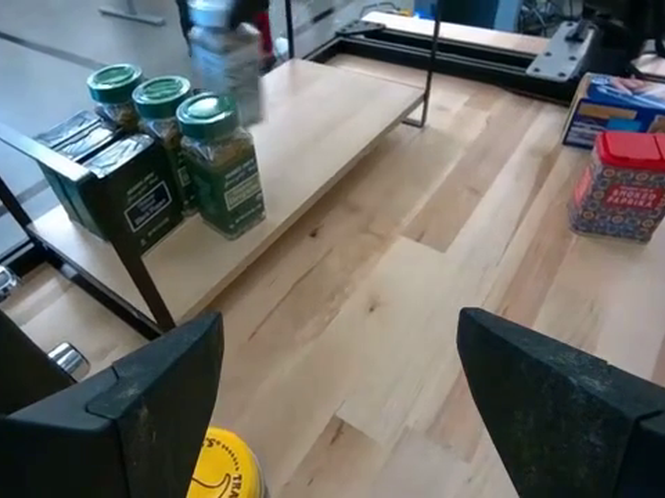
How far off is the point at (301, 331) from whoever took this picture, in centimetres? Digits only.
36.3
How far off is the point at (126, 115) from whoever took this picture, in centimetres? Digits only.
34.7
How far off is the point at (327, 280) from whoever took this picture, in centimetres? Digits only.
39.8
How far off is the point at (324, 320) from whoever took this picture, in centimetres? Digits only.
37.0
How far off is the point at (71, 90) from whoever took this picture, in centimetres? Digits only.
251.4
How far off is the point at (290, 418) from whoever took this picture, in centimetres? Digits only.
31.2
